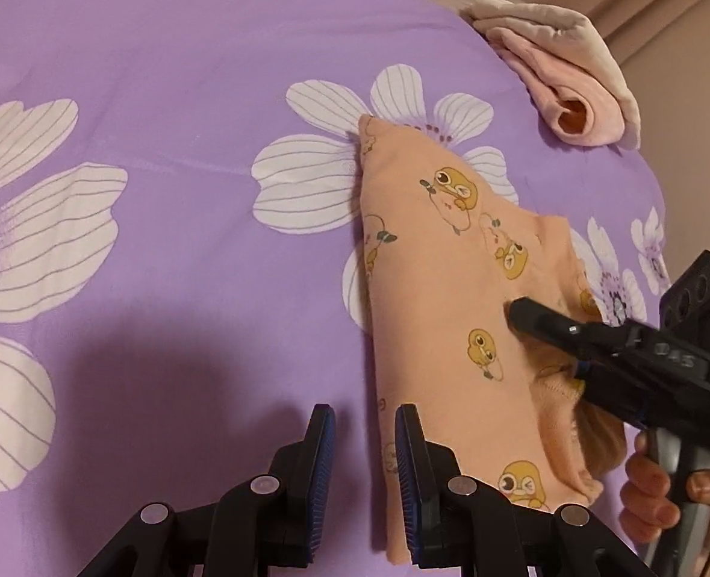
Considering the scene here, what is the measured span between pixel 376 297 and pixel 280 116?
0.142 m

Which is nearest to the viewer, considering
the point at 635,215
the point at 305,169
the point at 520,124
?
the point at 305,169

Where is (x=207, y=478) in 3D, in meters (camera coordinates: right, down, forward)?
(-0.056, 0.069, 0.116)

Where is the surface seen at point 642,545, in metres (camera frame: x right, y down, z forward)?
(0.161, 0.139, 0.121)

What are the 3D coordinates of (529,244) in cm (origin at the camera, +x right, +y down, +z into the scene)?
(12.5, -3.4, 24.7)

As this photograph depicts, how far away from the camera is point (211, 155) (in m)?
0.184

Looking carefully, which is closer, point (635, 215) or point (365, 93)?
point (365, 93)

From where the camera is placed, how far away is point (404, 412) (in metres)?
0.107

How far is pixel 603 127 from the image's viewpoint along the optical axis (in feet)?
1.164

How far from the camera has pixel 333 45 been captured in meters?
0.270

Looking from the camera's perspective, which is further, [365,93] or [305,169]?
[365,93]

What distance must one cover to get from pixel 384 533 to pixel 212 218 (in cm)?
16.5

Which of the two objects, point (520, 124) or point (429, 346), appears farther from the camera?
point (520, 124)

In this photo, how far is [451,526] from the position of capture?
0.065 metres

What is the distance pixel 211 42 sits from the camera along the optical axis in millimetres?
221

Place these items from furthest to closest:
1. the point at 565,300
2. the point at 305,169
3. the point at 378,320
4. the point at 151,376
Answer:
the point at 565,300 → the point at 305,169 → the point at 378,320 → the point at 151,376

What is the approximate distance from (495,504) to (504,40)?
20.72 inches

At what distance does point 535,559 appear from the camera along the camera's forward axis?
0.056 metres

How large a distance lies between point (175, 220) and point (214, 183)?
3.2 cm

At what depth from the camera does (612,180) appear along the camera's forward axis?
0.461 meters

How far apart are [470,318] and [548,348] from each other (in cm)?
6.0

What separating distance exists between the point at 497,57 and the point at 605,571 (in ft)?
1.597

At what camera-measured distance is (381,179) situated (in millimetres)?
199
